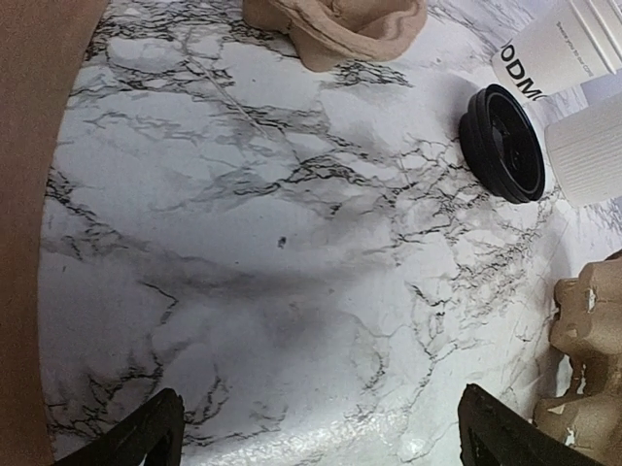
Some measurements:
[request] Under 30cm from the camera, the lid @ [505, 142]? Reply YES or NO.
[reply] YES
[request] Compute the depth of the lettered cup @ [557, 51] in camera coordinates. Measure in centimeters.
[reply] 20.1cm
[request] Work out how far point [99, 431] is from the camera's viewpoint. Measure in centimeters.
[reply] 9.3cm
